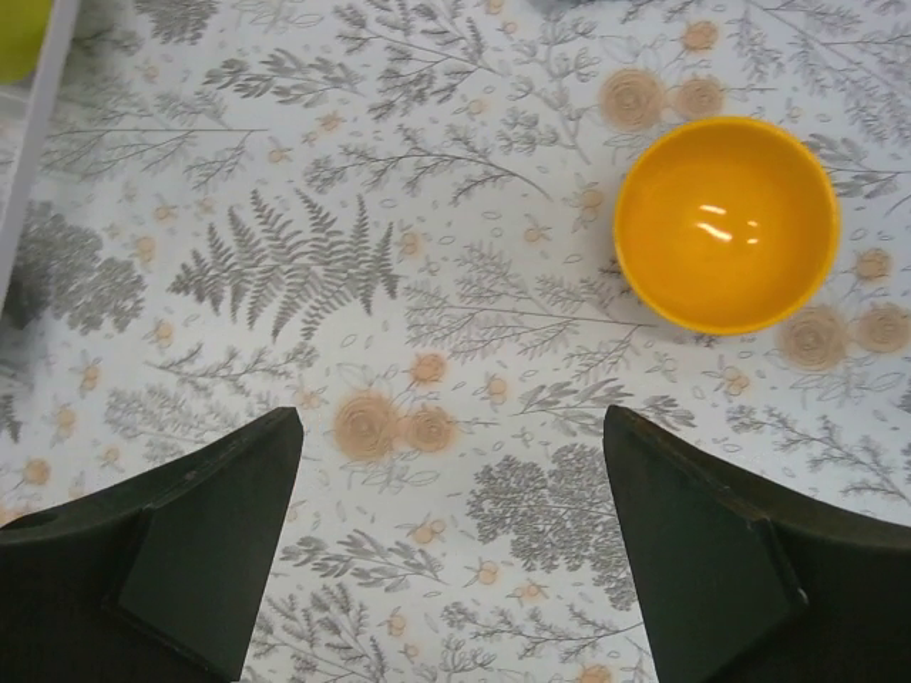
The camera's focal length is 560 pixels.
To center on the orange bowl located at [726, 216], the arm must translate right.
In the pointing direction, the distance still to close between the jaws and the orange bowl located at [726, 216] is 18 cm.
